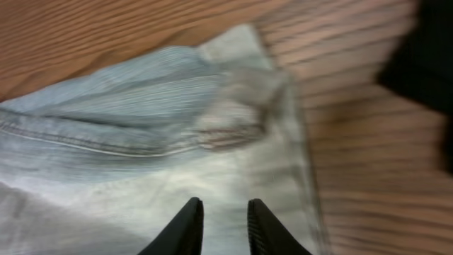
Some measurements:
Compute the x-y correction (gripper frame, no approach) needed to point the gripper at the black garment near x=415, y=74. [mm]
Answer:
In the gripper's frame, pointing the fingers straight at the black garment near x=415, y=74 calls for a shift of 96 mm to the right and 47 mm up.
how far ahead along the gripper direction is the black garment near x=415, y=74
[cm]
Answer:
The remaining forward travel before the fingers are even with the black garment near x=415, y=74 is 4 cm.
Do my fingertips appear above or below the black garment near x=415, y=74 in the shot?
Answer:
The fingertips appear below the black garment near x=415, y=74 in the shot.
